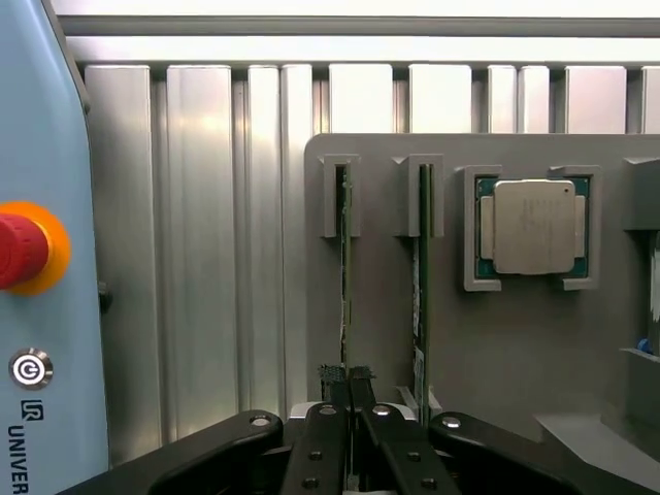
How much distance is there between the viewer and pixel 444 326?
0.653 feet

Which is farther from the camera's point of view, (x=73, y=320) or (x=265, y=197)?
(x=265, y=197)

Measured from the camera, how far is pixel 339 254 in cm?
19.7

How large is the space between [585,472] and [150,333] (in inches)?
7.41

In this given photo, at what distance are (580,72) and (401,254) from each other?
0.428ft

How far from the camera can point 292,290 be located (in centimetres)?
20.4

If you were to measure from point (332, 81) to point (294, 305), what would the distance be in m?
0.113

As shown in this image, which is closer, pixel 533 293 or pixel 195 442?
pixel 195 442

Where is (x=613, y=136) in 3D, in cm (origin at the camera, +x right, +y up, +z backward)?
(14.1, 5.7, -19.9)

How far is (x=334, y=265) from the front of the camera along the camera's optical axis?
0.646 ft

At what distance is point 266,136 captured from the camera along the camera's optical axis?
0.664ft

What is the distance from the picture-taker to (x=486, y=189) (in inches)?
7.33

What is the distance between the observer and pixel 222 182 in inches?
7.97

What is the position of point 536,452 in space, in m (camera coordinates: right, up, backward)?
(0.045, -0.043, -0.087)

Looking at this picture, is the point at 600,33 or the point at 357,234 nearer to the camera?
the point at 357,234

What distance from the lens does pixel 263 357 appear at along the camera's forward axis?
0.207 metres

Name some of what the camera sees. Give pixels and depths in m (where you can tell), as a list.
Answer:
- ram (345, 268)
- flat grey holder plate (516, 351): 0.201 m

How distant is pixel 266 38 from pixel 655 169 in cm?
19.4
